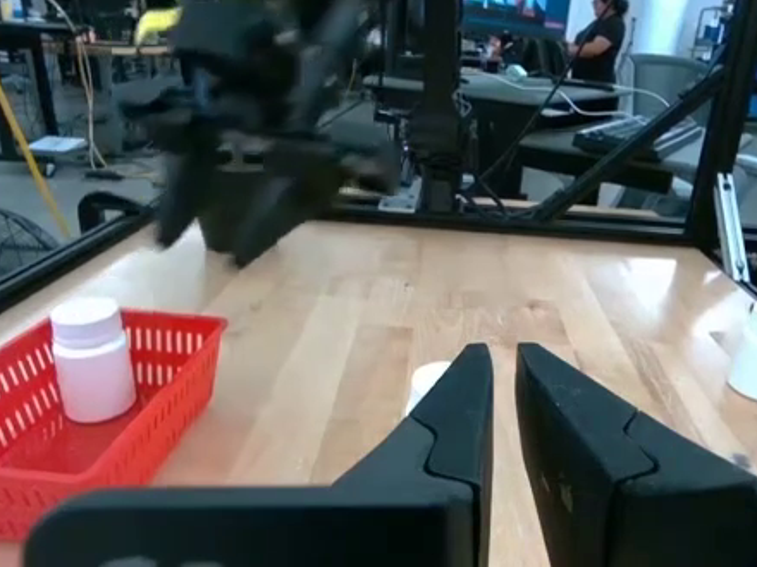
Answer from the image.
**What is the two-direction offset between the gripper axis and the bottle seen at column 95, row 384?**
The sideways and vertical offset from the gripper's axis to the bottle seen at column 95, row 384 is 21.9 centimetres to the left and 12.3 centimetres down.

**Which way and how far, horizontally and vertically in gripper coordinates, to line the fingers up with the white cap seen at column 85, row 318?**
Shift 21.6 centimetres to the left and 8.1 centimetres down.

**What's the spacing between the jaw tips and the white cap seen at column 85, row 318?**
29.6 centimetres.

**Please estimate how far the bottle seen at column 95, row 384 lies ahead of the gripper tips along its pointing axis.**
About 18.6 centimetres.

